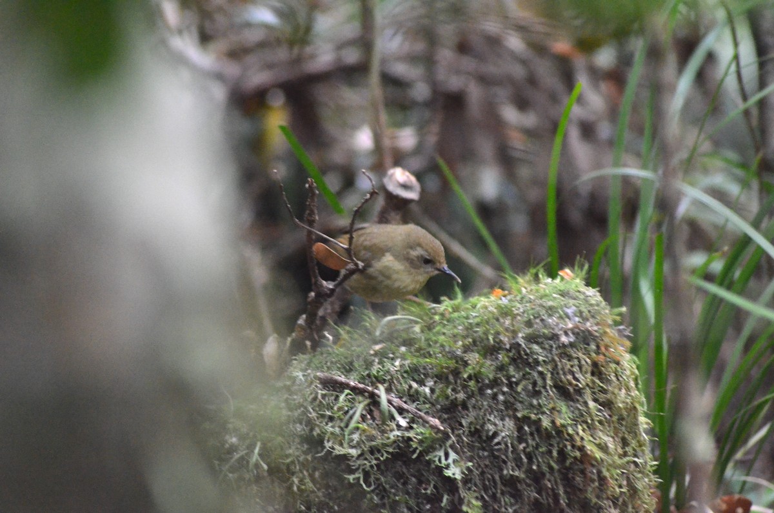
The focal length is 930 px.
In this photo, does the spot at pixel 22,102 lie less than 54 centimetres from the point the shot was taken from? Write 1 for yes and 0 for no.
1
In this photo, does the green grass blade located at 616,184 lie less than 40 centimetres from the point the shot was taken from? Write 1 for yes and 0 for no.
0
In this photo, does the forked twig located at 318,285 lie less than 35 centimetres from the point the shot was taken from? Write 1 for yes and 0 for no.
0
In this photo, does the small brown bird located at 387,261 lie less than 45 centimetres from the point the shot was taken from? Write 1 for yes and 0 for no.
0
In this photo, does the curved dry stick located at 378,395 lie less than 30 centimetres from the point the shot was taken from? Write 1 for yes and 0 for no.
0
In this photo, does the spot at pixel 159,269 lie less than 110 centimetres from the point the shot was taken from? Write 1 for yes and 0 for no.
1
